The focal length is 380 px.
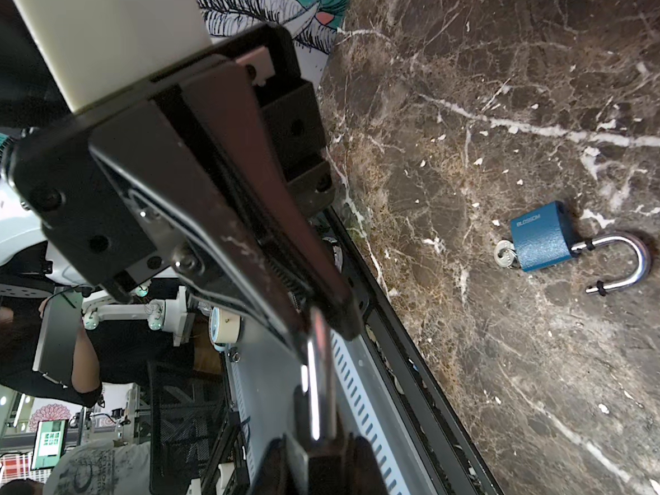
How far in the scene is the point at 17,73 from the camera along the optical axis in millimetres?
144

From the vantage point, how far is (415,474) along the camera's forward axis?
35.4cm

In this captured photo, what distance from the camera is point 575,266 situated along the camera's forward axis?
0.255 m

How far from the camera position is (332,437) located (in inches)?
3.00

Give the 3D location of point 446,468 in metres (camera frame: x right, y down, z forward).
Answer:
(0.098, 0.176, 0.327)

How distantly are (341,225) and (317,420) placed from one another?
448 millimetres

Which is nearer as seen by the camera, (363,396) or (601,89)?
(601,89)

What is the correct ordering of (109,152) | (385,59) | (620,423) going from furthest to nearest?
(385,59) > (620,423) > (109,152)

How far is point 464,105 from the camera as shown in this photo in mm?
350

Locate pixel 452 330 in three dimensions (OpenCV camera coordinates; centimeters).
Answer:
(10.6, 6.8, 33.7)

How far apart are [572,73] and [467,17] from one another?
132 millimetres

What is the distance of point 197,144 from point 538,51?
0.293m

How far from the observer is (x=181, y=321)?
131.7cm

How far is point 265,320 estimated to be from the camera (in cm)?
8.4

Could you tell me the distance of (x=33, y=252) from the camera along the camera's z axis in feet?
1.174

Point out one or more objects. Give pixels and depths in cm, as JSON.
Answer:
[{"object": "blue padlock", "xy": [541, 238], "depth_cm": 26.1}, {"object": "key", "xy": [504, 255], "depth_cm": 29.1}, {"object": "held padlock", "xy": [317, 388], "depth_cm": 7.6}]

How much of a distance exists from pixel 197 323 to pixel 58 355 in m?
0.550
